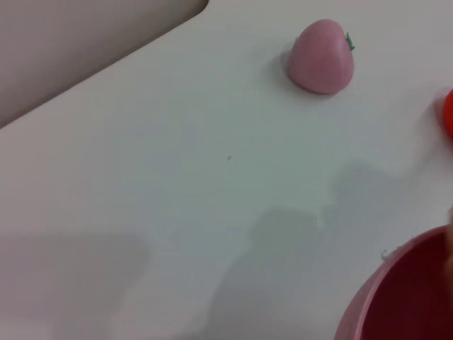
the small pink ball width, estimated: 59 mm
